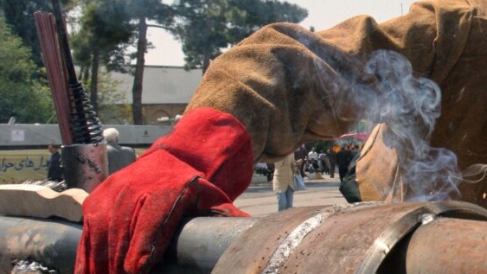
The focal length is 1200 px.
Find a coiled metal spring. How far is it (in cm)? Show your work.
Position in the image: (84, 117)
Edge pixels: (74, 81), (90, 142)
Size in pixels = √((90 − 74)² + (142 − 81)²) = 63 px
True size ≈ 8.3 cm
Distance from the camera = focal length × true size / size in pixels = 1200 × 8.3 / 63 = 158.1 cm
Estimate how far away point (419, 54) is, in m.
1.738
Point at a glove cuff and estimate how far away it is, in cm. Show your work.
Position in the image: (212, 148)
Edge pixels: (177, 123), (250, 176)
Size in pixels = √((250 − 177)² + (176 − 123)²) = 90 px
True size ≈ 10.6 cm
Distance from the camera = focal length × true size / size in pixels = 1200 × 10.6 / 90 = 141.3 cm
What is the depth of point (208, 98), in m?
1.461
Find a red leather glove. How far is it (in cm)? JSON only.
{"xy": [160, 201], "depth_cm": 121.9}
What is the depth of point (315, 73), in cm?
158.1
